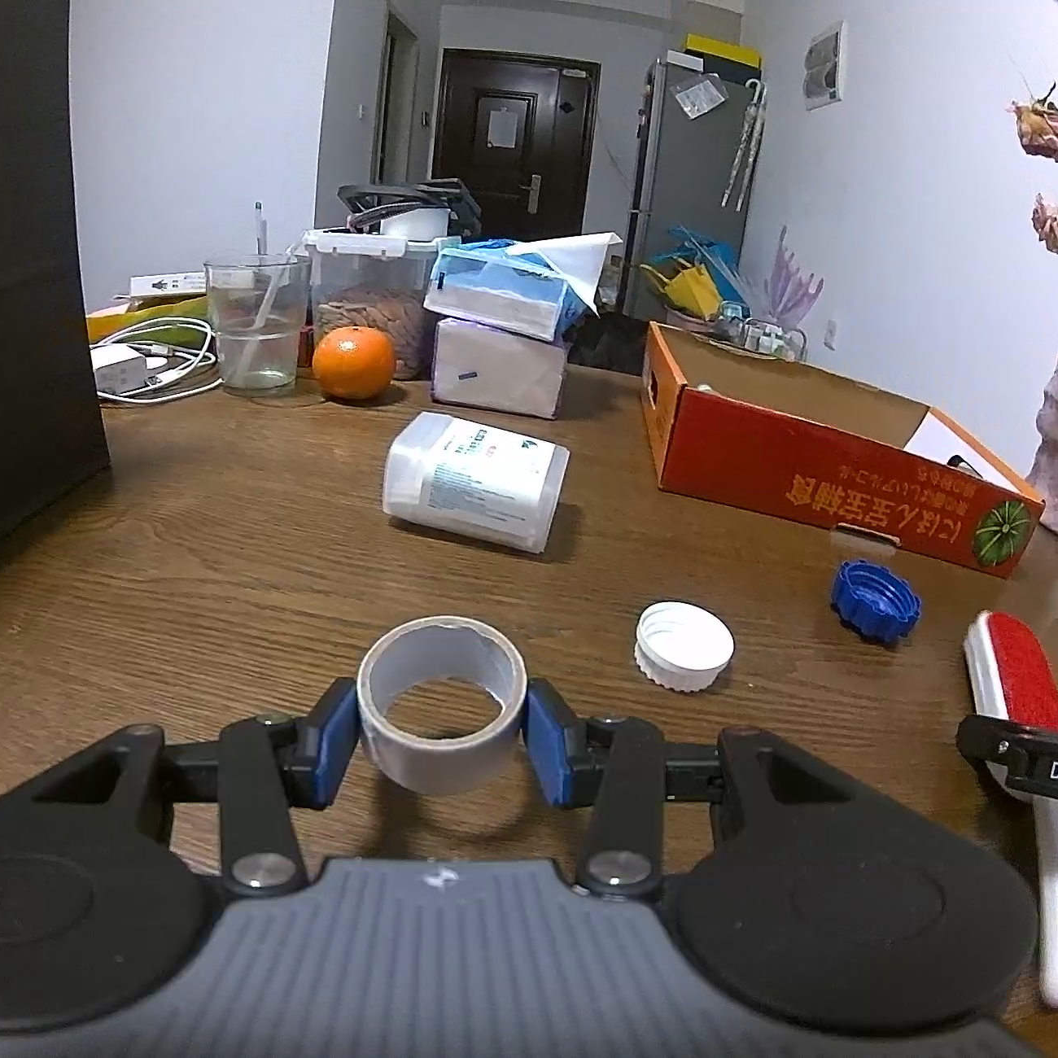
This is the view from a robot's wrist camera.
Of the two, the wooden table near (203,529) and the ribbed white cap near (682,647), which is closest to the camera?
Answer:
ribbed white cap
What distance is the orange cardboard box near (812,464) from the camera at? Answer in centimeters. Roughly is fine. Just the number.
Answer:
33
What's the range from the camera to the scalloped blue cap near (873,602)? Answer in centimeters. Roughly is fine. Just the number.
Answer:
25
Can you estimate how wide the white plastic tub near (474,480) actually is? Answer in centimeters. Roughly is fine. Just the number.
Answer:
8
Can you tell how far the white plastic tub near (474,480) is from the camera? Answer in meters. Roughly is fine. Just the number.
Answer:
0.28
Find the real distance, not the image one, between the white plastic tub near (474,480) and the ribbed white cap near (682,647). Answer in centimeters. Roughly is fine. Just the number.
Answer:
12
